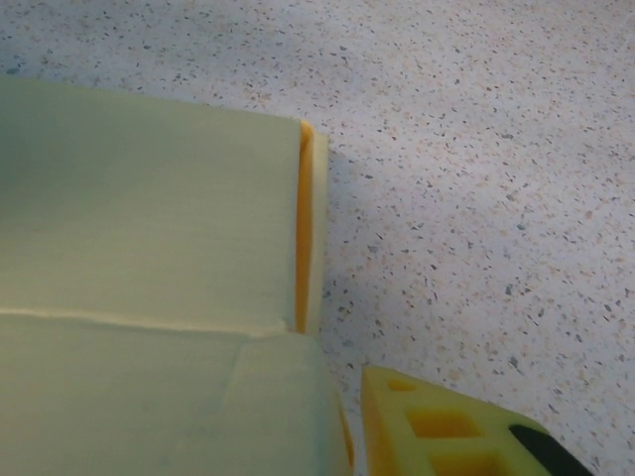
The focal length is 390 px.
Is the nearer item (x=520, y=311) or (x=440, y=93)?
(x=520, y=311)

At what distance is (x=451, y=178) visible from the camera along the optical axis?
196 millimetres

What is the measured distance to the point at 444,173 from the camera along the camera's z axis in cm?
19.7

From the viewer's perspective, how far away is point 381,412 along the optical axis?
6.8 centimetres

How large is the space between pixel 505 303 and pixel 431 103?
120 mm

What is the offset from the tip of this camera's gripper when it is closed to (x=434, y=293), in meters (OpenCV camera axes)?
(0.047, -0.013, 0.070)

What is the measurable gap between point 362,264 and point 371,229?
0.018m

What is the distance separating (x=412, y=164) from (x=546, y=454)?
0.158 m

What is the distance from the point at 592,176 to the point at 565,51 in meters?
0.116

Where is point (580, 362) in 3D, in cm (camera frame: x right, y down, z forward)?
(10.8, 5.0, 15.9)

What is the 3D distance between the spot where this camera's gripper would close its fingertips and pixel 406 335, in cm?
6.8

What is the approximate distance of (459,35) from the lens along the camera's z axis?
0.260 m

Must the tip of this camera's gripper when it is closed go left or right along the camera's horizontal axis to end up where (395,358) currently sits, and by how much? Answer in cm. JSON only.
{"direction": "right", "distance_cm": 2.8}

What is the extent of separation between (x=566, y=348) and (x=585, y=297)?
0.099 ft

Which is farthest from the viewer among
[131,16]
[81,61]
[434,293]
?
[131,16]

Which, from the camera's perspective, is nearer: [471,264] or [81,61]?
[471,264]

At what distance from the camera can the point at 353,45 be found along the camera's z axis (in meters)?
0.236

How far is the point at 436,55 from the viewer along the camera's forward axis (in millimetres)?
245

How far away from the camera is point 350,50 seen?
0.764 feet

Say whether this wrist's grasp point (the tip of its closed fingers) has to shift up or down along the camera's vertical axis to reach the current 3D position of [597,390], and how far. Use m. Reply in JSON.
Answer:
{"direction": "down", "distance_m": 0.025}

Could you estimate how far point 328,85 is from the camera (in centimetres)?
21.5

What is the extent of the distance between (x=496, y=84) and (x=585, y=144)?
2.48 inches

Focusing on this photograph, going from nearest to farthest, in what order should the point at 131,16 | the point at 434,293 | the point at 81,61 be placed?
1. the point at 434,293
2. the point at 81,61
3. the point at 131,16

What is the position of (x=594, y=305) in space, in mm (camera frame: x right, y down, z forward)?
(124, 29, 173)

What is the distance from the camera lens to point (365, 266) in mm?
164

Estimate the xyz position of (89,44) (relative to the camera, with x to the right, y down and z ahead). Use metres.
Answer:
(-0.120, -0.104, 0.201)

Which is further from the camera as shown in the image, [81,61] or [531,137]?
[531,137]
